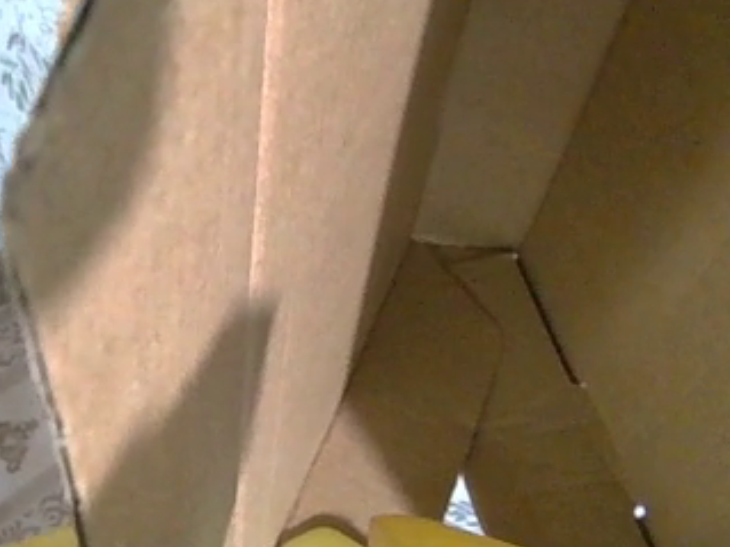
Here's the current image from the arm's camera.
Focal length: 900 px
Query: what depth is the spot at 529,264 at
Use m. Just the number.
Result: 0.288
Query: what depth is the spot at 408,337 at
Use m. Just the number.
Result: 0.267
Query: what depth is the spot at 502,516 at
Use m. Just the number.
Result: 0.243
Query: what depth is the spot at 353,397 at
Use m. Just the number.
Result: 0.250
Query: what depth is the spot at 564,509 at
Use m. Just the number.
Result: 0.244
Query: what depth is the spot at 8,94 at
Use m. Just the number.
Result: 0.546
